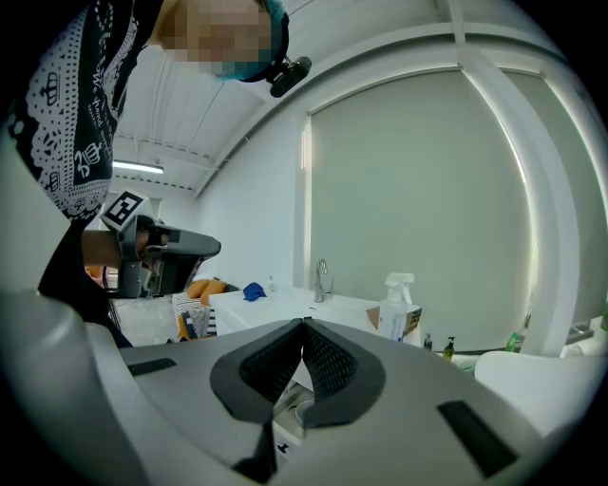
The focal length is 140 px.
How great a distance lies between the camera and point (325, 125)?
110.7 cm

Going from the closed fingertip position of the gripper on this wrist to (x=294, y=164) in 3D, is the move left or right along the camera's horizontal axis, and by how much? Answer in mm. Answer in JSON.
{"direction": "left", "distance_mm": 64}

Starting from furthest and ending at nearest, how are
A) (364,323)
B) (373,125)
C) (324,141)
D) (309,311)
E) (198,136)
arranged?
(198,136) → (324,141) → (373,125) → (309,311) → (364,323)

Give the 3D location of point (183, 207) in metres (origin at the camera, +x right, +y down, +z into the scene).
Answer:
(-3.363, -1.158, 3.215)

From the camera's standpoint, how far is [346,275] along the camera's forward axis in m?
0.95

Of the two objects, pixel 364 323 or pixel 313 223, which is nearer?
pixel 364 323

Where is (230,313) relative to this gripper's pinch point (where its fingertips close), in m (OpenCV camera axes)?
(-0.313, 0.233, 0.443)

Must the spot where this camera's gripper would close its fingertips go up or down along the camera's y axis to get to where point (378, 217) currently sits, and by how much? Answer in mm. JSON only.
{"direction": "up", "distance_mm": 248}

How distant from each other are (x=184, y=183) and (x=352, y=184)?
14.569 ft

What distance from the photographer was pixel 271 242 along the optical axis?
119.0 cm

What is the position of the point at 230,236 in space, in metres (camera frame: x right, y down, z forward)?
(-0.961, -0.153, 1.740)

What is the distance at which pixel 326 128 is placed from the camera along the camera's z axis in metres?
1.10

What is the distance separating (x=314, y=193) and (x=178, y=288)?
45.19 inches

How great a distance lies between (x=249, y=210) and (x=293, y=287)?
98.9 cm

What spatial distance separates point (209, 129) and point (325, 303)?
283.6 centimetres

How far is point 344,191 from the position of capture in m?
0.98

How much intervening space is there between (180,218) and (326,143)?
413.2cm

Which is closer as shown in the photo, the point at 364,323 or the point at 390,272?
the point at 364,323

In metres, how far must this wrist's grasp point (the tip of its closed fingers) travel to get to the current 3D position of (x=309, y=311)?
0.67

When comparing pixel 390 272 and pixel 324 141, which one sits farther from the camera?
pixel 324 141

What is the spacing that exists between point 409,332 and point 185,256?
0.64 metres

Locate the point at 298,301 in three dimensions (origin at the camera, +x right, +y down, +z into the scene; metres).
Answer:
(-0.029, 0.327, 0.844)

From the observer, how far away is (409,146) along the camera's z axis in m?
0.68

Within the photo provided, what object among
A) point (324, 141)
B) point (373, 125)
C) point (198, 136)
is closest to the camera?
point (373, 125)

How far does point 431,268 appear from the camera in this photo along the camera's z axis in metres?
0.63

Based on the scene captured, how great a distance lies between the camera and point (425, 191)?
2.137 feet

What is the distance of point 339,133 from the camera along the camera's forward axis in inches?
39.85
